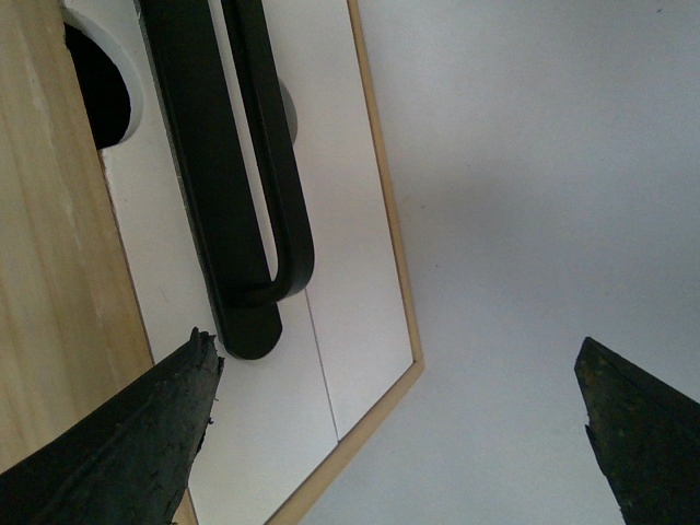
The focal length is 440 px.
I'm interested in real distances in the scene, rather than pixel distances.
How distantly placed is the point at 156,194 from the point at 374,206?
0.547 ft

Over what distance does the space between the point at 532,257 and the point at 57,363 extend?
251 mm

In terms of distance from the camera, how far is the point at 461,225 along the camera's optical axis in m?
0.29

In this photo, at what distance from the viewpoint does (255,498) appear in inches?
6.51

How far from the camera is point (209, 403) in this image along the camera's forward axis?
0.10 metres

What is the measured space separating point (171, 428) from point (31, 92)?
9.7 centimetres

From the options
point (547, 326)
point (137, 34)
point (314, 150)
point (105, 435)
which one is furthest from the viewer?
point (547, 326)

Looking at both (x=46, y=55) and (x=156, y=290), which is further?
(x=156, y=290)

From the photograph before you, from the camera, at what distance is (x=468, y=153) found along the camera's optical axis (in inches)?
11.00

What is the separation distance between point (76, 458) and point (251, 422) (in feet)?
0.36

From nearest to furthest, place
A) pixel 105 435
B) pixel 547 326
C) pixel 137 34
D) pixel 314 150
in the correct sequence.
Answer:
pixel 105 435 → pixel 137 34 → pixel 314 150 → pixel 547 326

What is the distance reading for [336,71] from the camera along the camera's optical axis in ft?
0.85

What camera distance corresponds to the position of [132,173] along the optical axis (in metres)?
0.13

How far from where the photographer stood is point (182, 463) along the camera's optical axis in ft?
0.28

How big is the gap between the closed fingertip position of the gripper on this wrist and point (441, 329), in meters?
0.22

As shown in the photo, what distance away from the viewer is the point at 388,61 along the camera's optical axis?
0.29 m

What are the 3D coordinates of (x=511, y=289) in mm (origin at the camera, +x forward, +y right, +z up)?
(283, 105, -13)

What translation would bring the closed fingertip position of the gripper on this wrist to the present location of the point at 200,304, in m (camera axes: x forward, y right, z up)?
(0.051, -0.063, 0.006)

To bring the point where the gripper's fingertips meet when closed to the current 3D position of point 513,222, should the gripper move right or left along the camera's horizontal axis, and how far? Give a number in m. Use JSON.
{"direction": "right", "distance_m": 0.093}

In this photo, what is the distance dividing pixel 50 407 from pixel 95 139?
104mm

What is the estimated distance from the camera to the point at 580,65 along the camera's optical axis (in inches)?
9.33

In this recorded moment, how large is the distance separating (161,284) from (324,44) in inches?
7.04

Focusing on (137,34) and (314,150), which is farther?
(314,150)

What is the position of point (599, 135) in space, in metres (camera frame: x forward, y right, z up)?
(0.240, 0.139, 0.074)

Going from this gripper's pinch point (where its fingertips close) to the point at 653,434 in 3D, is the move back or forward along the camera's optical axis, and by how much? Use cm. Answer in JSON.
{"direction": "back", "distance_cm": 2.5}

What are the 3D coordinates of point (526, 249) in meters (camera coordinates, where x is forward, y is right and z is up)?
(0.273, 0.111, 0.012)
